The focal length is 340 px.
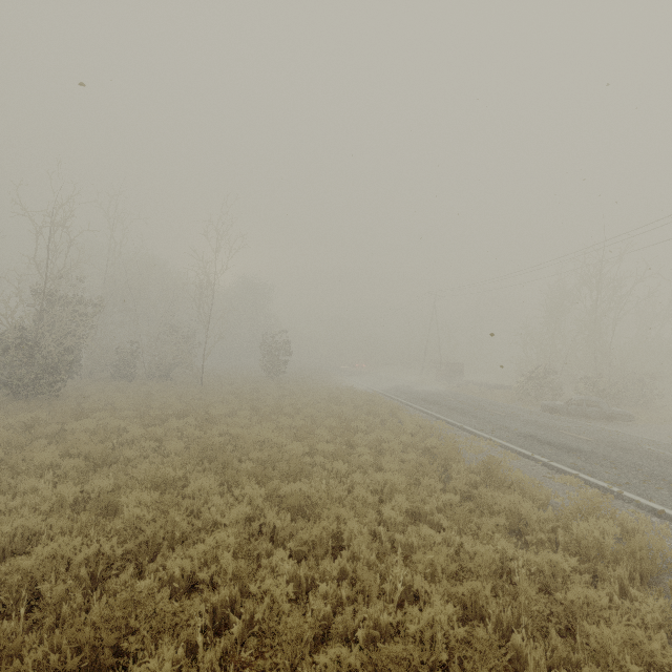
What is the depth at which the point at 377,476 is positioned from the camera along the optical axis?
25.4 ft

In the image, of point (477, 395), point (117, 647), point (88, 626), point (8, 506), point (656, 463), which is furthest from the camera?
point (477, 395)

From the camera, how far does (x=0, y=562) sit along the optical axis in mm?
5113

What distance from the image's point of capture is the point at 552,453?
36.3ft

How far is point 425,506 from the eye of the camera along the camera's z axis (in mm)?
7031

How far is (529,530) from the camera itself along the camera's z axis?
6.16 m

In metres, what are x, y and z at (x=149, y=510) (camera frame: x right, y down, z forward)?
(-3.28, 3.08, 5.92)

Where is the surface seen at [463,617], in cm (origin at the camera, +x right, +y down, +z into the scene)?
(164, 362, 432)

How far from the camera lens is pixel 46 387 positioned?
16.0 meters

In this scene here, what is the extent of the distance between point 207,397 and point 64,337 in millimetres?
7817

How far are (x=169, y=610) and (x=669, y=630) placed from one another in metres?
6.00

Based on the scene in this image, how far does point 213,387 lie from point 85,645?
20.7 meters

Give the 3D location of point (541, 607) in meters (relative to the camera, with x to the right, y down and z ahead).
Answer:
(2.49, 3.29, 4.07)

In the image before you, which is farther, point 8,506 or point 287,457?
point 287,457

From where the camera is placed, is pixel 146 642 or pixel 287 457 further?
pixel 287 457

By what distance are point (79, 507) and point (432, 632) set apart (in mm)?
6817

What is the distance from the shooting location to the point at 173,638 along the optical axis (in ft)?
11.9

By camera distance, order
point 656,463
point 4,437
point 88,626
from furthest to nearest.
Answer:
point 656,463, point 4,437, point 88,626

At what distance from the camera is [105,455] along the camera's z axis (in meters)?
8.86

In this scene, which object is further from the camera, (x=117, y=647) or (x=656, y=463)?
(x=656, y=463)

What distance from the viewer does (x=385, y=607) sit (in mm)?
4160

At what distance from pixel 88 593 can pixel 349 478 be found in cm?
520
